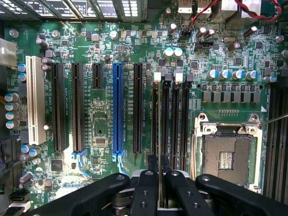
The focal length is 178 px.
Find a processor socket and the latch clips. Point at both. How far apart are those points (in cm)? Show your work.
Processor socket: at (227, 155), depth ≈ 18.7 cm
Latch clips: at (157, 76), depth ≈ 16.9 cm
Difference across the image ≈ 11.0 cm
Depth difference = 18.7 − 16.9 = 1.8 cm
Total distance = √(difference across the image² + depth difference²) = √(11.0² + 1.8²) = 11.1 cm
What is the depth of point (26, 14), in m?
0.162
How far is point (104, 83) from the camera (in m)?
0.181
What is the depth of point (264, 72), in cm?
18.1
